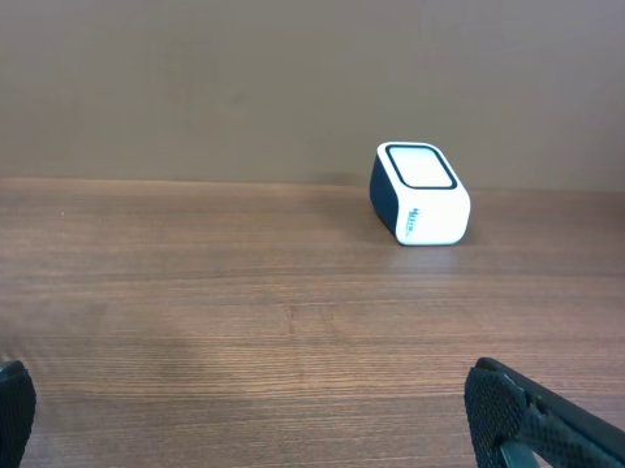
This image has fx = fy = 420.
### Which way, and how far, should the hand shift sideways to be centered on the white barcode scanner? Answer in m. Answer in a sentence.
The lateral offset of the white barcode scanner from the gripper fingertips is 0.186 m right.

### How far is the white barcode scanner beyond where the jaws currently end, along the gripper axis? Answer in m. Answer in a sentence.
The white barcode scanner lies ahead of the gripper tips, along the gripper axis, by 0.368 m.

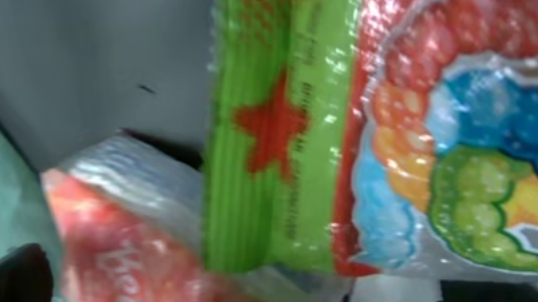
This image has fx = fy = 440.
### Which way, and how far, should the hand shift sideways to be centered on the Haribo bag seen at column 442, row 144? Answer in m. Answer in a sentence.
The lateral offset of the Haribo bag seen at column 442, row 144 from the gripper fingertips is 0.026 m right.

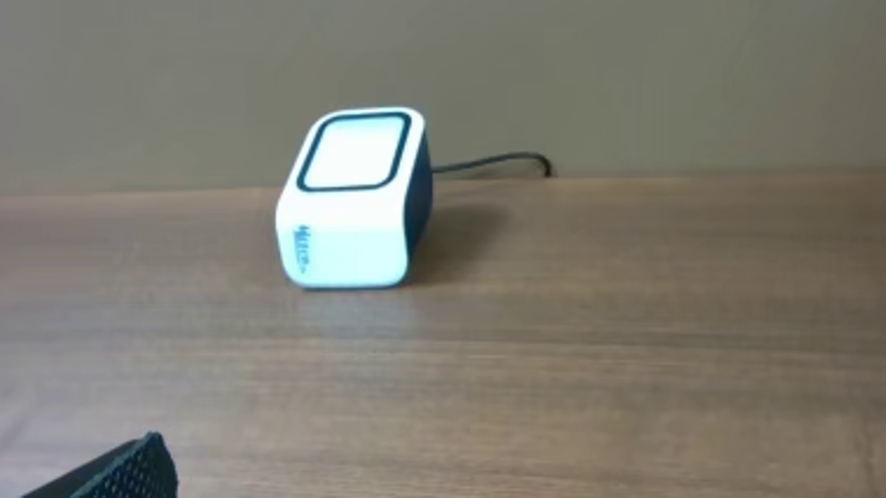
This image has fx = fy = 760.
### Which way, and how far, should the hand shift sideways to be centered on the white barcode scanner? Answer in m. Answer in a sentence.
The lateral offset of the white barcode scanner from the gripper fingertips is 0.124 m left.

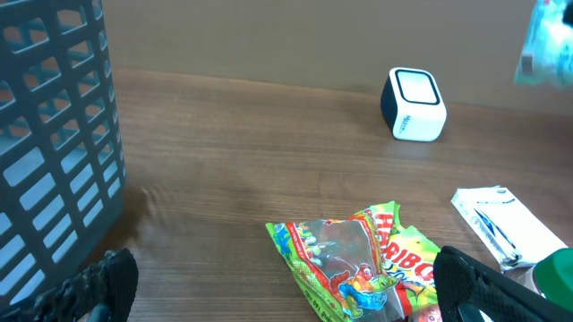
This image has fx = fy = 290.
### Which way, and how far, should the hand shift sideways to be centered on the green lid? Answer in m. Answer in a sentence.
The lateral offset of the green lid from the gripper fingertips is 0.229 m right.

